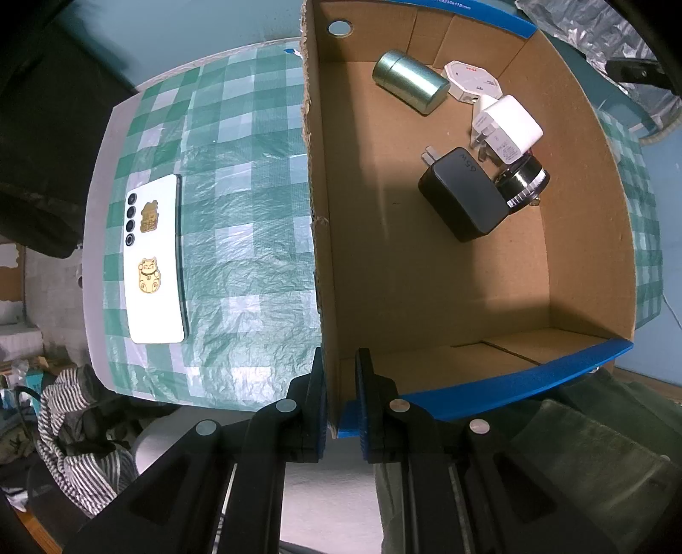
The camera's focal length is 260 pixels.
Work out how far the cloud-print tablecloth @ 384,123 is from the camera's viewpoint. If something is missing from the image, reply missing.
missing
